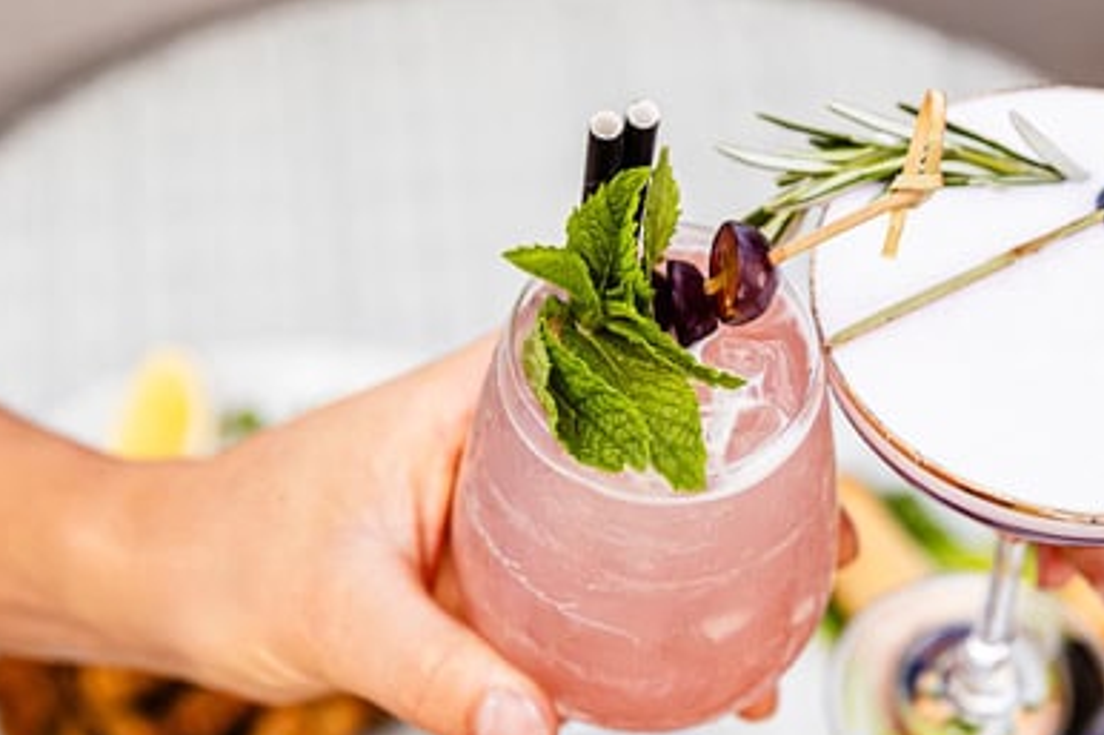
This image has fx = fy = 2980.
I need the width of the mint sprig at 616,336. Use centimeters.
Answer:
The width of the mint sprig at 616,336 is 5.2 cm.
